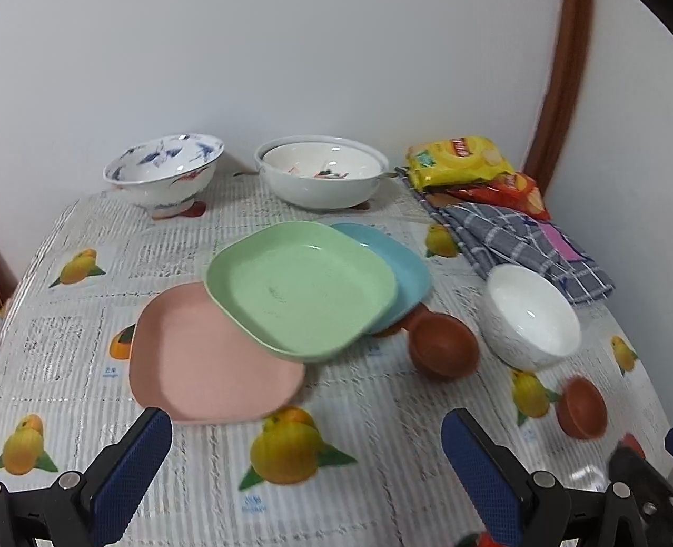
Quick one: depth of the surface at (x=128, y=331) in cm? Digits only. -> 26.6
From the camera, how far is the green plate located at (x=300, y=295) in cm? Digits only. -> 28.3
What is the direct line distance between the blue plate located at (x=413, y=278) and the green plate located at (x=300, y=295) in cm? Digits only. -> 13.3
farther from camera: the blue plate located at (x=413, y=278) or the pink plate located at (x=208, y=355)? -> blue plate
